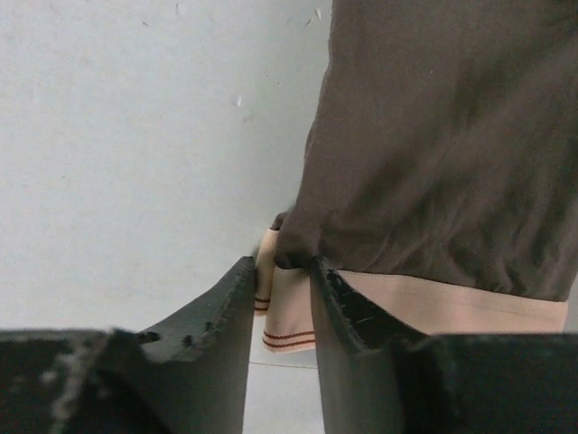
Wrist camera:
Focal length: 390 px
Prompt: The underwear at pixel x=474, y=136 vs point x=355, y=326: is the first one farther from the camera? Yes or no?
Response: yes

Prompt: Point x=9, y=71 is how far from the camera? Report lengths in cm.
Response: 10.8 cm

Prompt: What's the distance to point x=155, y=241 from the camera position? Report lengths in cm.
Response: 13.4 cm

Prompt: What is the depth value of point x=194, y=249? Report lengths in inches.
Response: 5.5 in

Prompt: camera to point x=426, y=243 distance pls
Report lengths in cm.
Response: 15.4 cm

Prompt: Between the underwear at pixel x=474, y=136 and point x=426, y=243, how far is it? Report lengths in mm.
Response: 45 mm

